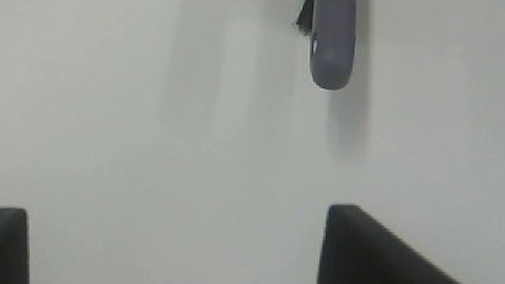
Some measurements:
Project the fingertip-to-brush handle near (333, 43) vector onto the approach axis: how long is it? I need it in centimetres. approx. 28.5 cm
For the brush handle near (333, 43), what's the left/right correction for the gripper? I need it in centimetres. right 11.1 cm
